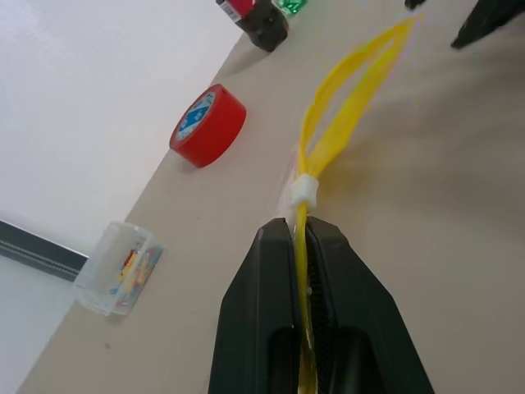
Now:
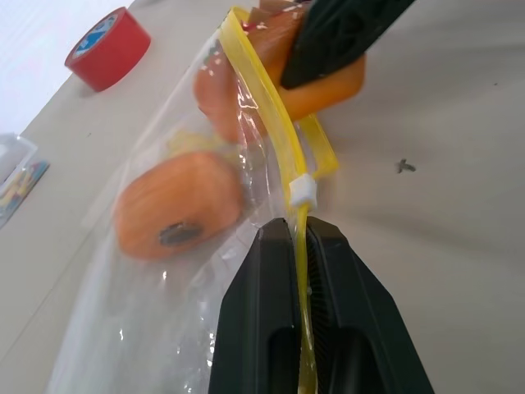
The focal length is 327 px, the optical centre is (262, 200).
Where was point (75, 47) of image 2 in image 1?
[176, 127]
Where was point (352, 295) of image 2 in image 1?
on the gripper
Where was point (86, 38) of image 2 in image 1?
[186, 118]
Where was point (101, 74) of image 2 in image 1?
[202, 152]
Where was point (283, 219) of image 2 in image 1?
on the gripper
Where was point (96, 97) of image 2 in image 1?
[198, 172]
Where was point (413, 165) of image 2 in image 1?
out of view
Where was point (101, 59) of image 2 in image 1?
[202, 139]
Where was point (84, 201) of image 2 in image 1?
[206, 302]
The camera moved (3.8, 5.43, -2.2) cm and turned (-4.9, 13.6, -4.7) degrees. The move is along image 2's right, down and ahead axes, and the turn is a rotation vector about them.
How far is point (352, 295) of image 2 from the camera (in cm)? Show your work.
Same point in image 1: it moves with the camera, so can't triangulate
Depth by eye ≈ 6.5 cm
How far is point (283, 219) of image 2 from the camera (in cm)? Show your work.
Same point in image 1: it moves with the camera, so can't triangulate
Depth by eye ≈ 9.3 cm
